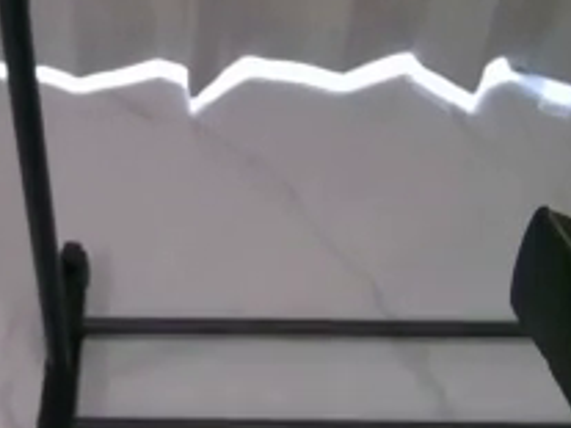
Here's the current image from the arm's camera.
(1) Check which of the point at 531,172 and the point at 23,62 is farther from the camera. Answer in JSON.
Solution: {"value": "point at 531,172"}
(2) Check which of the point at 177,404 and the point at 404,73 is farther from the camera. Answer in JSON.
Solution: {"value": "point at 404,73"}
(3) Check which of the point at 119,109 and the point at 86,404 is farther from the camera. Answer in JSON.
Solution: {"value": "point at 119,109"}
